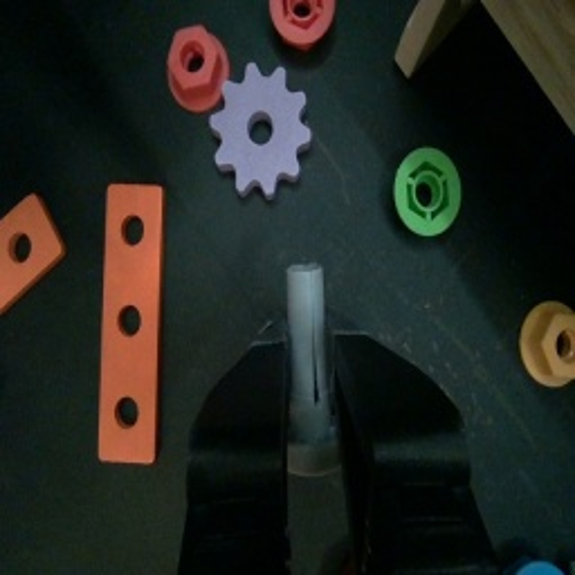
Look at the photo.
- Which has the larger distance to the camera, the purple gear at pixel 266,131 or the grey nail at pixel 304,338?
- The purple gear, it's more distant.
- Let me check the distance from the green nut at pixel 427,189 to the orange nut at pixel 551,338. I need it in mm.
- Straight line: 85 millimeters.
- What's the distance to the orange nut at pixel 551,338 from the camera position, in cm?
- About 18.1 centimeters.
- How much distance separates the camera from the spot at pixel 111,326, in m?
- 0.197 meters.
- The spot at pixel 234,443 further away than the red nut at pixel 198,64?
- no
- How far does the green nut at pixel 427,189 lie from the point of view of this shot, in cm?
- Roughly 19.4 centimeters from the viewpoint.
